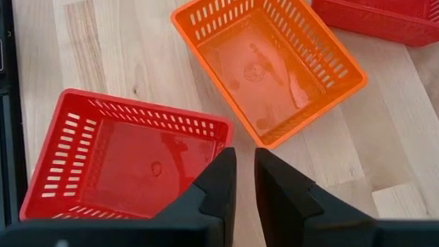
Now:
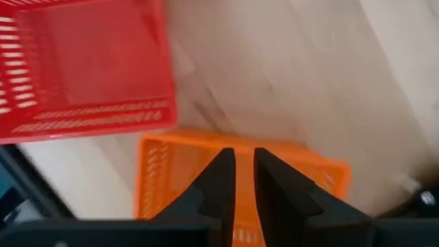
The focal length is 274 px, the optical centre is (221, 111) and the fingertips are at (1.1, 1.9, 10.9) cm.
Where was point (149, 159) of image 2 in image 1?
out of view
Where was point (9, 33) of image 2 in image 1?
[89, 132]
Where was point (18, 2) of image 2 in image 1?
[109, 114]
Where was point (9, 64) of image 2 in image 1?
[76, 157]
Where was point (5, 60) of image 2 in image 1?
[76, 153]
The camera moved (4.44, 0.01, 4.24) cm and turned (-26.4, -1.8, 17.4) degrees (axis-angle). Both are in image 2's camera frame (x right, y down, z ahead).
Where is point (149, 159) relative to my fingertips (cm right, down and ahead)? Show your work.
In image 1: out of view, so can't triangulate
Estimated depth ~ 20.6 cm
Right of the camera = (x - centre x) * depth / focal length = (149 - 221) * 20.6 / 274 = -5.4 cm
Down from the camera = (y - centre y) * depth / focal length = (159 - 111) * 20.6 / 274 = 3.6 cm
From the fingertips = (right, down, depth) - fingertips = (-5.4, 3.6, 20.6) - (1.1, 1.9, 10.9) = (-6.5, 1.7, 9.7) cm
Would closing now pinch that exact spot? no
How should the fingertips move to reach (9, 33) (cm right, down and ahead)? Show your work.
In image 1: (89, 132)
Lens distortion: small
Corrected for the turn = (89, 132) rotated by (26.4, 1.8, -17.4) degrees = (88, 43)
Parallax in x = 88 - 9 = 79 px
Pixels from centre = 88 - 221 = -133 px
Depth = (focal length * move right - pixels from centre * move ahead) / parallax = (274 * 4.44 - (-133) * 4.24) / 79 = (1216.56 - (-563.92)) / 79 = 1780.48 / 79 = 22.5 cm
Right of the camera ~ -17.6 cm
Down from the camera ~ -6.4 cm
From the fingertips = (right, down, depth) - fingertips = (-17.6, -6.4, 22.5) - (1.1, 1.9, 10.9) = (-18.7, -8.3, 11.6) cm
Would closing now pinch that exact spot? no
